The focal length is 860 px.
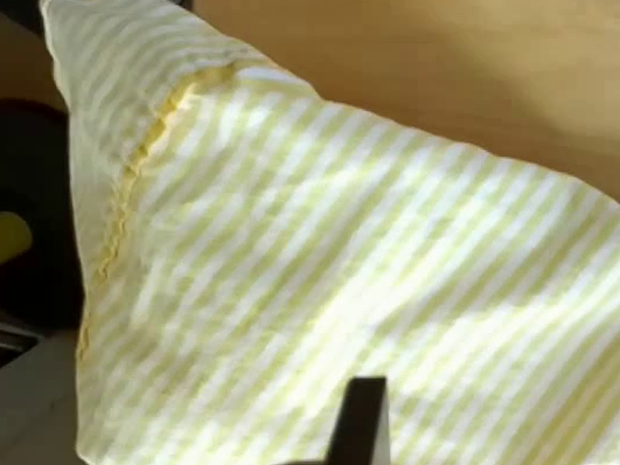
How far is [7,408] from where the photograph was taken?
129.7cm

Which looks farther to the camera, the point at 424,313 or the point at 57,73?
the point at 57,73

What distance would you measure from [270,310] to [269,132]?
57mm

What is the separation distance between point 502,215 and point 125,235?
0.13 meters

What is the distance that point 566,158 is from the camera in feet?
0.96

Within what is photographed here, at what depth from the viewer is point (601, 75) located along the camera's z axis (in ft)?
0.92

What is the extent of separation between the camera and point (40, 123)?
1307 mm

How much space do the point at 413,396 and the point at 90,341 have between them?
0.12m

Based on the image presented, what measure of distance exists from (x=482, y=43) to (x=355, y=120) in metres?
0.05

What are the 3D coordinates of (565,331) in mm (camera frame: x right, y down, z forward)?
(88, 34, 285)

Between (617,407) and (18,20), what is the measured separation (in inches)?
46.09

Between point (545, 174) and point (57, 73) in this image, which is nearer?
point (545, 174)

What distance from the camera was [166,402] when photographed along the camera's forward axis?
0.983 feet

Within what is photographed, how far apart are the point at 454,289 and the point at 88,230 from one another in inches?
5.62

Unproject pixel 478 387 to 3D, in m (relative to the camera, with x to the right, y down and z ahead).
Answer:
(0.059, 0.054, 0.293)

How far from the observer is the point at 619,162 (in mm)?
288

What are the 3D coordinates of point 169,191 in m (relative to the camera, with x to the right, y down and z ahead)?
(-0.045, -0.013, 0.295)

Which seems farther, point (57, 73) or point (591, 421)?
point (57, 73)

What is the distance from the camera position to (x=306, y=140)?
0.907 feet

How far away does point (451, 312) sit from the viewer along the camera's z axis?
0.935 feet

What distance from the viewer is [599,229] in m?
0.28
